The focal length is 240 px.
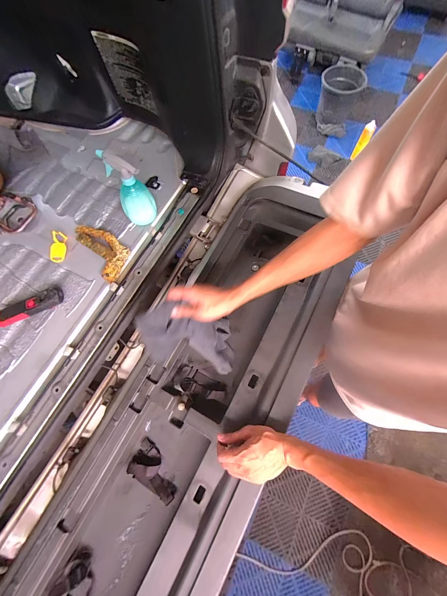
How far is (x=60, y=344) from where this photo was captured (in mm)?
583

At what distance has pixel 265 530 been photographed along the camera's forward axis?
3.634 ft

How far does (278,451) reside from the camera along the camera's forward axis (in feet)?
1.422

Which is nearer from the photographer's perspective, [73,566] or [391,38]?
[73,566]

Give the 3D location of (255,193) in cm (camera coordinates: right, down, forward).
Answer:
(9.1, -29.3, 67.7)

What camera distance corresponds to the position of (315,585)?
104.7 centimetres

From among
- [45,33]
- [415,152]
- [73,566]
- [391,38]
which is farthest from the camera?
[391,38]

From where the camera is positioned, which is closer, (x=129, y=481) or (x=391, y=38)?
(x=129, y=481)

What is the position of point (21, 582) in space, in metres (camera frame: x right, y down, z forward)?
(-0.361, 0.507, 0.428)

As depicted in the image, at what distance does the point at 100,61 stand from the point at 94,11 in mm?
91

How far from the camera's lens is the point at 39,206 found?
0.722 meters

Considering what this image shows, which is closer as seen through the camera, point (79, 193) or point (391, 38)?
point (79, 193)

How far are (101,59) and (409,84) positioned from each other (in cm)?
226.0

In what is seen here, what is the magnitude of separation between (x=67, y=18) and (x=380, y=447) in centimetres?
197.9

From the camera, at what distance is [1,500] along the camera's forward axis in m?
0.485

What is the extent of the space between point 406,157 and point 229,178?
0.576m

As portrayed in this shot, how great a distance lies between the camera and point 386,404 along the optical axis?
387 mm

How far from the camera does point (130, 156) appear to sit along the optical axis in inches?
30.35

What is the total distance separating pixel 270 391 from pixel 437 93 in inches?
19.66

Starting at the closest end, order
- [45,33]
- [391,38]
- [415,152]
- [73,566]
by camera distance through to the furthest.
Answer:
1. [415,152]
2. [73,566]
3. [45,33]
4. [391,38]

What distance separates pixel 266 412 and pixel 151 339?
0.922 feet

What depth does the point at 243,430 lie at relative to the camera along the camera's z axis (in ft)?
1.517

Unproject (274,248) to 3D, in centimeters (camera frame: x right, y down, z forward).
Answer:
(14.3, -13.9, 67.2)
